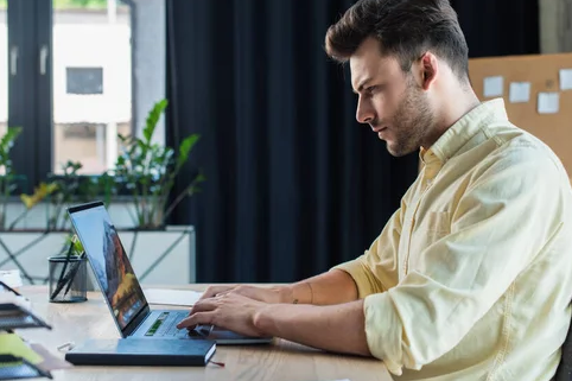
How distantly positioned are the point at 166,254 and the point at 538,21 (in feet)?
6.30

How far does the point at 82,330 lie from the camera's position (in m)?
1.45

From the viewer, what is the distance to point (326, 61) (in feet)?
11.8

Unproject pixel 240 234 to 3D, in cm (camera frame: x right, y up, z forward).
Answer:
(-20, -19, 364)

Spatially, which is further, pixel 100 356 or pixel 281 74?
pixel 281 74

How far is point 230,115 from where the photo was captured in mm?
3662

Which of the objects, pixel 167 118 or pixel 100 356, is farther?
pixel 167 118

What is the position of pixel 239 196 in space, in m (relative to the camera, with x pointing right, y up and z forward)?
(-0.20, -0.03, 3.61)

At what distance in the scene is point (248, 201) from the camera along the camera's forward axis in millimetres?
3621

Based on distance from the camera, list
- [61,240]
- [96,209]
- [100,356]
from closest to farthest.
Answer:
[100,356], [96,209], [61,240]

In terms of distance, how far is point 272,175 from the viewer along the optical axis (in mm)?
3601

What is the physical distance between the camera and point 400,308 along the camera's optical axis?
3.85 feet

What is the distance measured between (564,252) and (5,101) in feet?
9.89

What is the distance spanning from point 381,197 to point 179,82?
1.02 metres

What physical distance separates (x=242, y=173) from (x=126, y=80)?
0.71 m

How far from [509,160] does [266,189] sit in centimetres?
239

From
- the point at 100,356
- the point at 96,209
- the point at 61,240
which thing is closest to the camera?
the point at 100,356

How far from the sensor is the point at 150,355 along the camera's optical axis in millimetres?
1214

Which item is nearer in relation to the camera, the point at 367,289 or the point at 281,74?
the point at 367,289

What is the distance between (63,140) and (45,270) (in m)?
0.69

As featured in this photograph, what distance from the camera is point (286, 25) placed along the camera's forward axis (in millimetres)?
3605

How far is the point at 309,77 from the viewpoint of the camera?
143 inches

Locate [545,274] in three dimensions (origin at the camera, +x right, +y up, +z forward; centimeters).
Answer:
(41, -13, 130)
